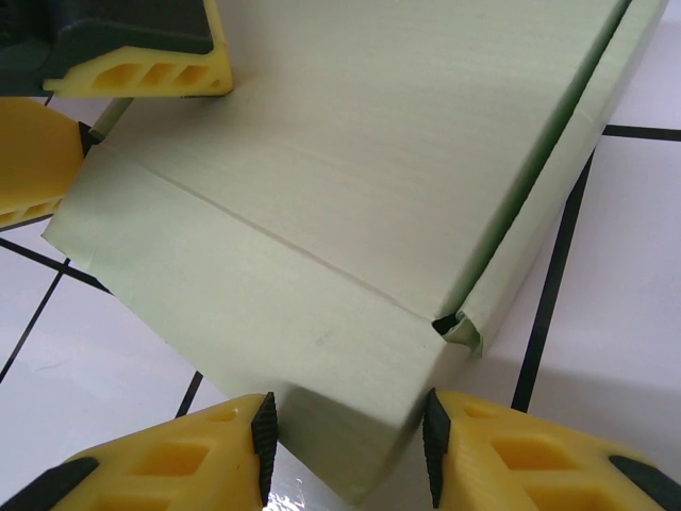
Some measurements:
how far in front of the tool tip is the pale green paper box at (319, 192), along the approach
37 millimetres

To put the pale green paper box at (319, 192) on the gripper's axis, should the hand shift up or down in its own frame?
up

